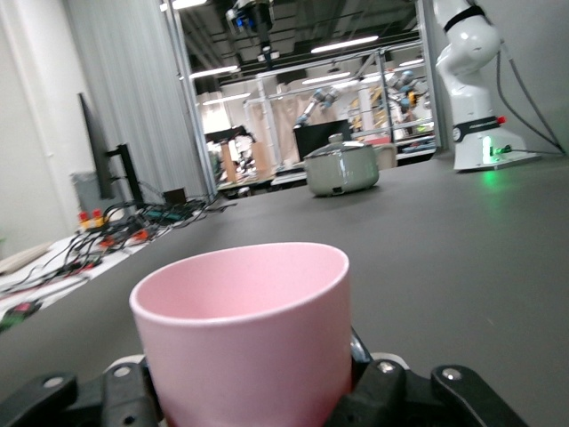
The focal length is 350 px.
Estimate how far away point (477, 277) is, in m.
0.330
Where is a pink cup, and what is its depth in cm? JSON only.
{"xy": [244, 326], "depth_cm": 8.0}
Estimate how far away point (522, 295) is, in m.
0.282
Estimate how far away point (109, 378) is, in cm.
10.8
